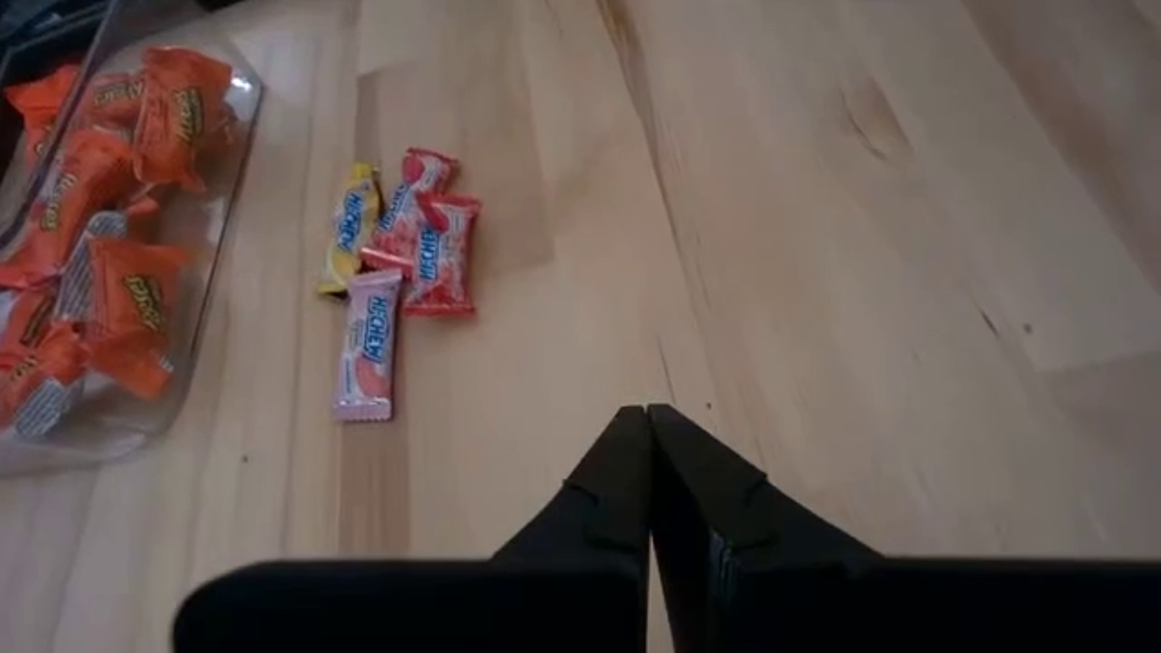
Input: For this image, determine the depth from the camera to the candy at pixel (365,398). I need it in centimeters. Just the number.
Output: 22.1
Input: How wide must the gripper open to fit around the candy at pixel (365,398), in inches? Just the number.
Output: 0.7
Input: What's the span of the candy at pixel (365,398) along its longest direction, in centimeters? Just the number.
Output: 6.1
